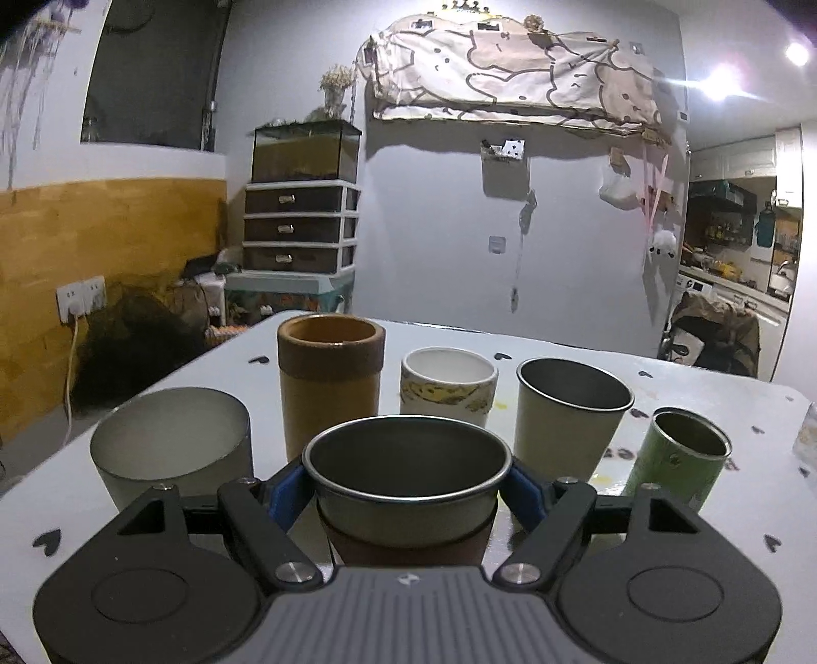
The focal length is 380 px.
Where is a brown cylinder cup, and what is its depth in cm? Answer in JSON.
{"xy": [330, 356], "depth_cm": 22.4}
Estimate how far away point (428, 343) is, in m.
0.598
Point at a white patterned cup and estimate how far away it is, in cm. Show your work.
Pixel: (452, 383)
Edge pixels: (401, 376), (495, 391)
Size in the image = sqrt((495 - 401)^2 + (391 - 376)^2) = 95 px
True size: about 6.1 cm
Depth = focal length * true size / size in the image = 380 * 6.1 / 95 = 24.4 cm
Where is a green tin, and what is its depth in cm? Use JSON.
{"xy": [685, 452], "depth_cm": 20.4}
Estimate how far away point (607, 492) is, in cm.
28.5
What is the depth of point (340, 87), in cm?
94.5
